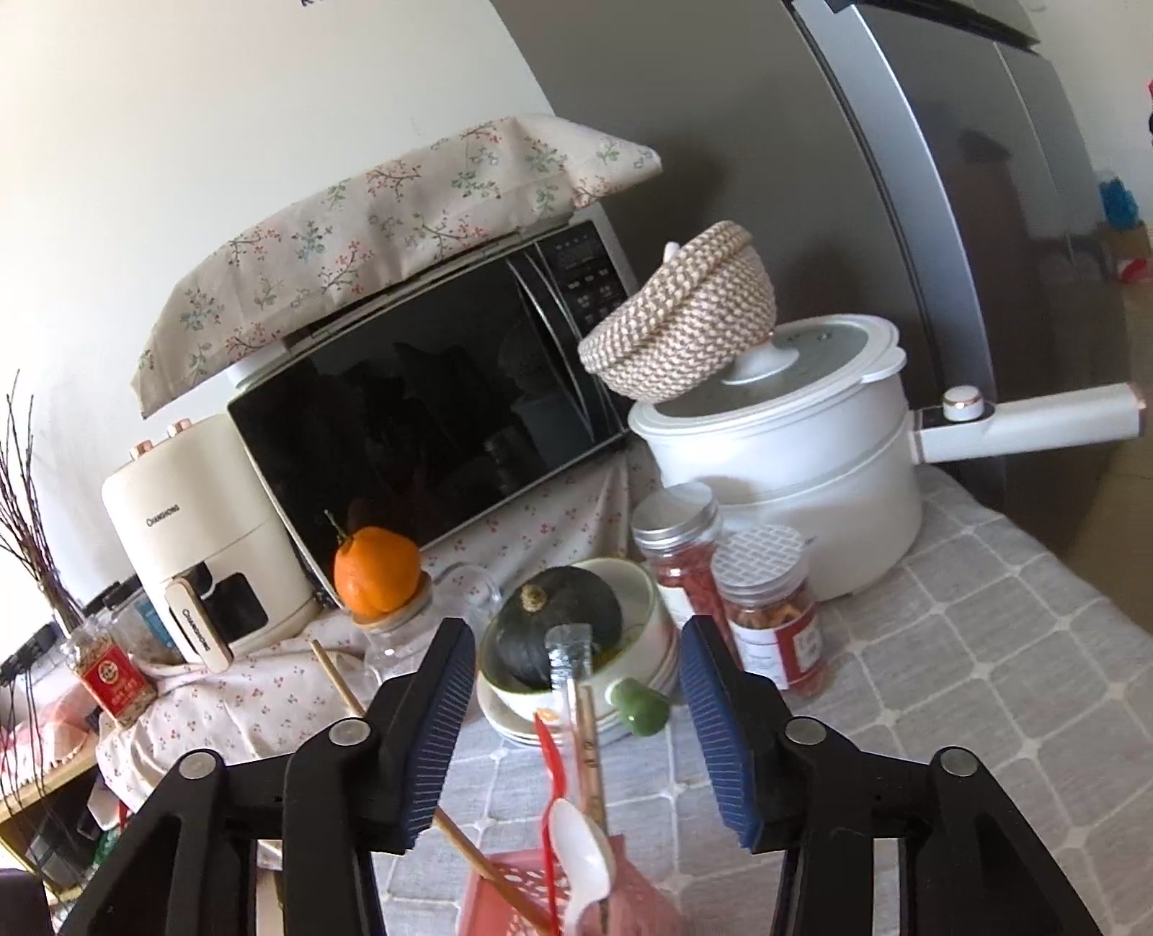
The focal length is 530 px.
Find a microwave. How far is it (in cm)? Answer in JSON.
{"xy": [438, 397], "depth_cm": 53.7}
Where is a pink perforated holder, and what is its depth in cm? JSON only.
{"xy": [638, 908], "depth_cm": 17.0}
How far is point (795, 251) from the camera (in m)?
0.549
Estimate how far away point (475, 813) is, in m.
0.339
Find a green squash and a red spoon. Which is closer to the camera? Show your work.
Green squash: pixel (558, 596), depth ≈ 38.0 cm
Red spoon: pixel (550, 752), depth ≈ 18.8 cm
Comparison: 18.8 < 38.0
Closer to the camera: red spoon
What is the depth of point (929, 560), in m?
0.363
